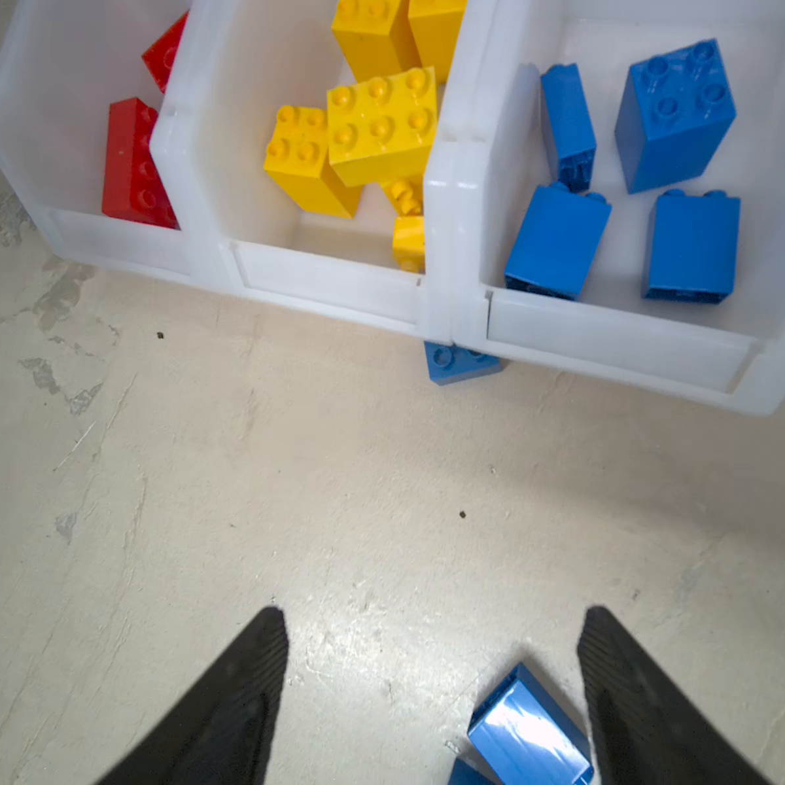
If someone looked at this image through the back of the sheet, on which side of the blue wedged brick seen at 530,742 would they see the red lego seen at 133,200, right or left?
Right.
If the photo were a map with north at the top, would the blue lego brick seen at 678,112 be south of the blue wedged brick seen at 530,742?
No.
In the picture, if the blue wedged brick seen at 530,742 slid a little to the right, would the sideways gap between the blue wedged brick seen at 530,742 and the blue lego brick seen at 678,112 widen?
No.
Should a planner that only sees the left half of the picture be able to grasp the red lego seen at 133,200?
Yes.
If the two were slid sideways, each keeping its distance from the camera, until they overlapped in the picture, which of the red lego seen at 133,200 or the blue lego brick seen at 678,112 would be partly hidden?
The red lego.
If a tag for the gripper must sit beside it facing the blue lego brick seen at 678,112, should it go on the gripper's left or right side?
Right.
